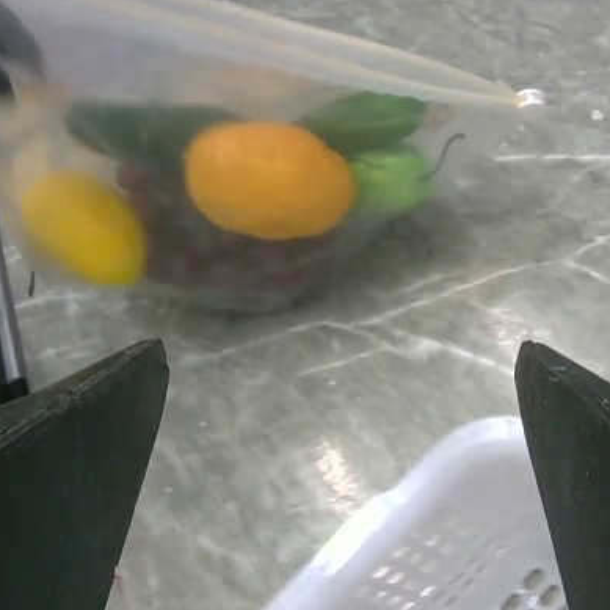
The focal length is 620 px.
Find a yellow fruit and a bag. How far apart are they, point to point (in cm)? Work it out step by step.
Yellow fruit: pixel (265, 181), depth ~ 30.5 cm
Bag: pixel (196, 146), depth ~ 31.4 cm
Difference in the image plane ~ 4.1 cm
Depth difference = 31.4 - 30.5 = 0.9 cm
Straight-line distance = sqrt(difference in the image plane**2 + depth difference**2) = sqrt(4.1**2 + 0.9**2) = 4.2 cm
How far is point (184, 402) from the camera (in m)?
0.399
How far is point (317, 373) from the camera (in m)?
0.375
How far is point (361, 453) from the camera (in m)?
0.346
